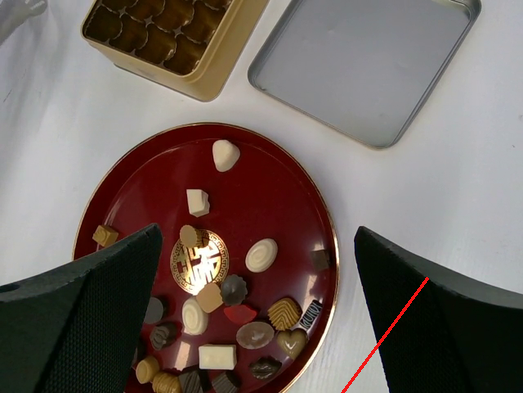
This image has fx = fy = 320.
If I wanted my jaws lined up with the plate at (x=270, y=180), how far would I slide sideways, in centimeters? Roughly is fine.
right 1

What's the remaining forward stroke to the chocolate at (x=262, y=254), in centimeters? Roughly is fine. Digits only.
8

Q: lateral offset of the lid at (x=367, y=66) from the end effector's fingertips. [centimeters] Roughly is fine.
right 12

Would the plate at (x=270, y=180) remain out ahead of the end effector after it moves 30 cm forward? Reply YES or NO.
NO.

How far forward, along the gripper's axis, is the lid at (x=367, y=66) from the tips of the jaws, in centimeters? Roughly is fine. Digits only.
25

